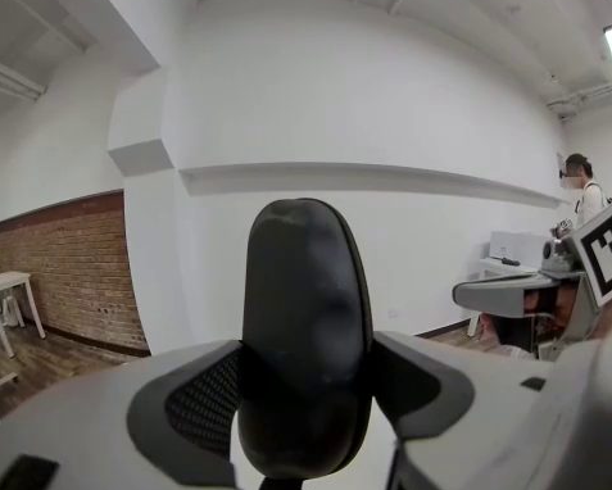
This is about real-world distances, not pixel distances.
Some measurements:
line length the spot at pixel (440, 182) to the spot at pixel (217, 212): 160.4 cm.
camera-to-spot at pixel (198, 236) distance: 110.1 cm.
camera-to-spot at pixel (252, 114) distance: 91.2 cm.
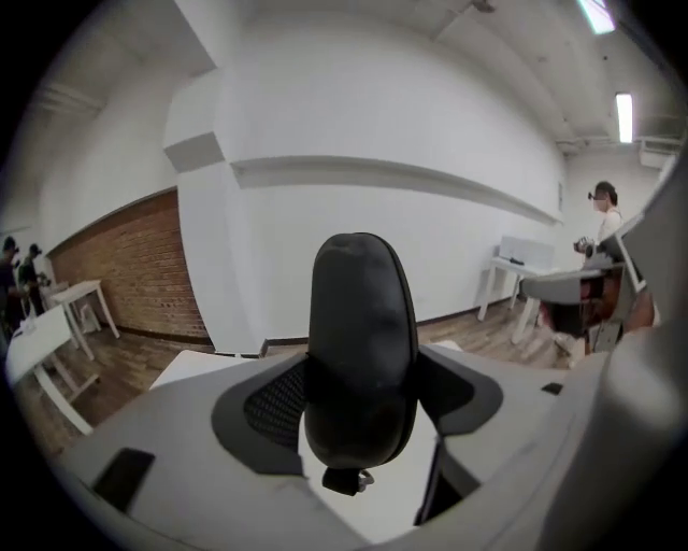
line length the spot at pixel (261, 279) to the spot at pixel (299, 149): 87.0 cm.
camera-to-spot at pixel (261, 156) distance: 71.1 cm.
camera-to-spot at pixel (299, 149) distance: 73.9 cm.
